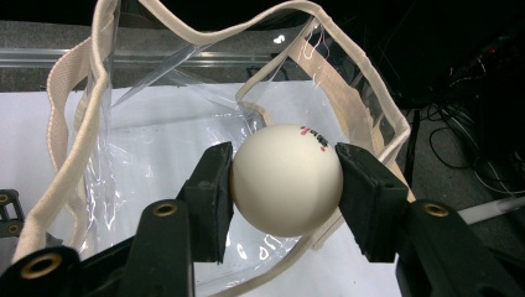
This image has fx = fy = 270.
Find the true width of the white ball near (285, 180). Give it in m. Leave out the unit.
0.037

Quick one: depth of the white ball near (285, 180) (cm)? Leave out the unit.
8.3

